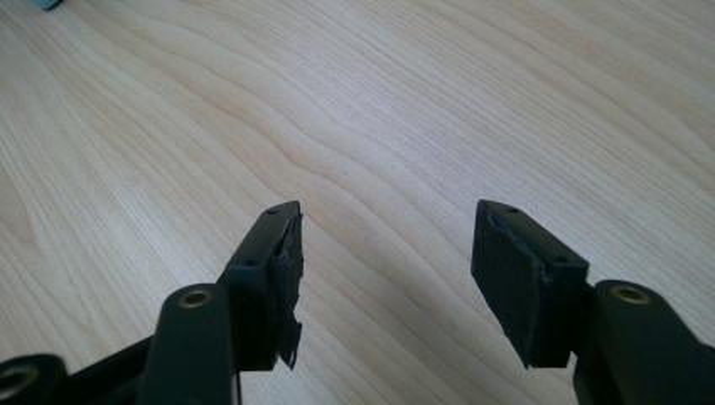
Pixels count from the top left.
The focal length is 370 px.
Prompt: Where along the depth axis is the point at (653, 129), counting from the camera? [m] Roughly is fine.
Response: 0.16m

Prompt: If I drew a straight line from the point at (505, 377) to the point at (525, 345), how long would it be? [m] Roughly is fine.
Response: 0.07m

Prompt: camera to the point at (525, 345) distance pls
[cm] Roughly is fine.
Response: 7cm

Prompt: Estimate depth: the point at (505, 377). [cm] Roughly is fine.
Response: 13cm

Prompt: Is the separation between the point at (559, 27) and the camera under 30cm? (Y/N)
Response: Y

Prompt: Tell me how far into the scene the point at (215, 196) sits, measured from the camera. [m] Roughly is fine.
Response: 0.16m

